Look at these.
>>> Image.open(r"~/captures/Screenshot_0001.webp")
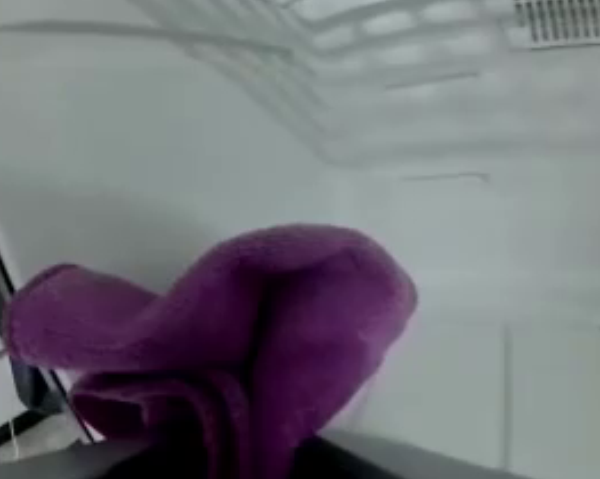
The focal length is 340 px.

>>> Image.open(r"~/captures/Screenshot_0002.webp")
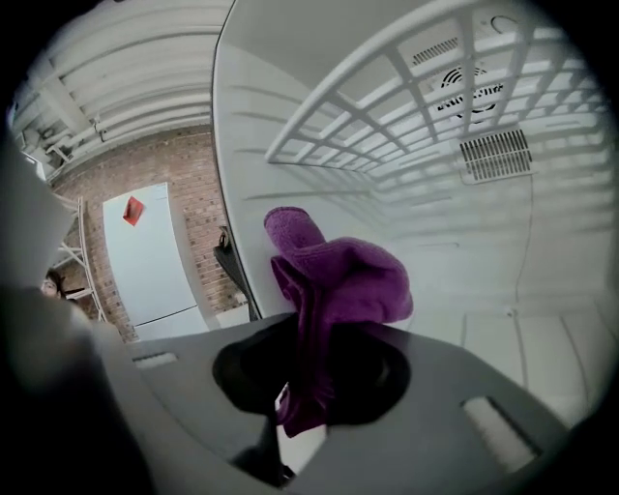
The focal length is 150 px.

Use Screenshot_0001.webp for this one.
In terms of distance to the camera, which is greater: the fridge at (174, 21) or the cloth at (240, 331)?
The fridge

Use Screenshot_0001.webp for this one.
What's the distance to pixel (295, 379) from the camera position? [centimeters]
8.9 centimeters

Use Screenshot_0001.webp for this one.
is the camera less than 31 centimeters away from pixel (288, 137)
Yes

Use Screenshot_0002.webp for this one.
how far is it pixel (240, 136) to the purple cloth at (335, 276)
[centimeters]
12.9 centimeters

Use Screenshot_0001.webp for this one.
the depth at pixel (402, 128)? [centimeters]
21.2 centimeters

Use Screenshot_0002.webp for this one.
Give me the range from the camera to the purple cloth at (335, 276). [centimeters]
9.0 centimeters

